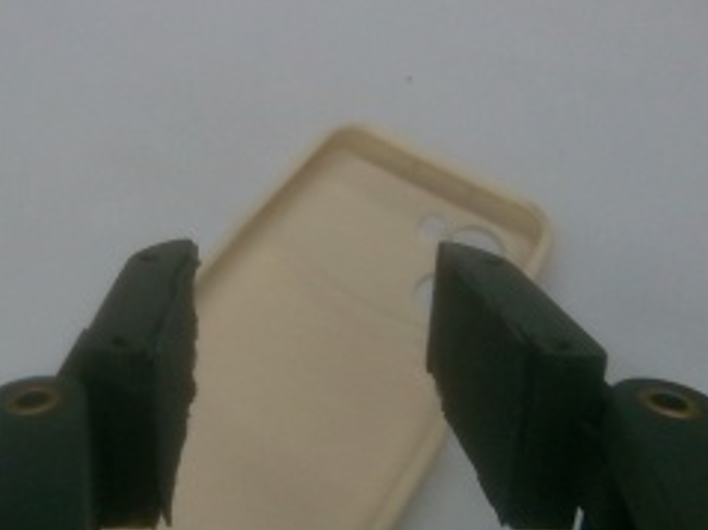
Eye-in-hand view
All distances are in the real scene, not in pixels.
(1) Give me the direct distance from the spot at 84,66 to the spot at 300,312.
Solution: Roughly 0.137 metres.
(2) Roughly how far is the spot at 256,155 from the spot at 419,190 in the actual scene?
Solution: Roughly 0.056 metres.
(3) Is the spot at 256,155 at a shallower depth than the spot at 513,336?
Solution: No.
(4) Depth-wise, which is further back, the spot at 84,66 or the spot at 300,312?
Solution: The spot at 84,66.
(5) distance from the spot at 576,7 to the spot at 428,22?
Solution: Roughly 0.058 metres.
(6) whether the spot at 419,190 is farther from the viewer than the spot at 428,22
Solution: No.
